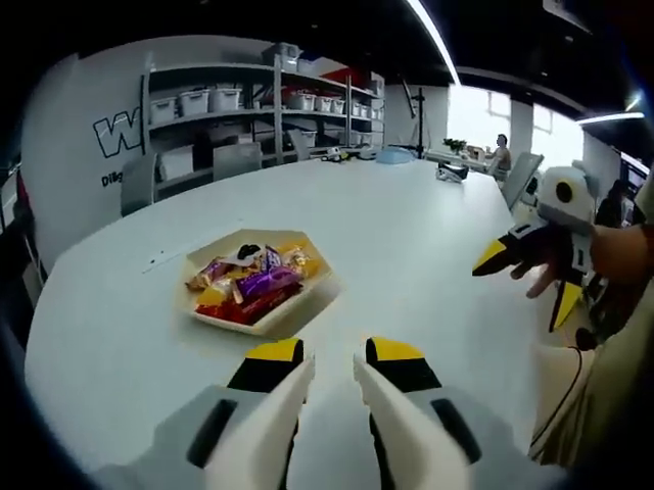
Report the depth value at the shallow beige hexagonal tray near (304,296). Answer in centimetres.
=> Close to 21.5 centimetres.
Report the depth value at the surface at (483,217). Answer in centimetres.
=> Close to 48.9 centimetres.
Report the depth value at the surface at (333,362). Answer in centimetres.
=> Close to 17.4 centimetres.
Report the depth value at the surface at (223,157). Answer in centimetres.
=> Close to 160.0 centimetres.
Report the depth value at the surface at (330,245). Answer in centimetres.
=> Close to 36.0 centimetres.
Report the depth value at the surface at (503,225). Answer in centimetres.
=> Close to 45.0 centimetres.
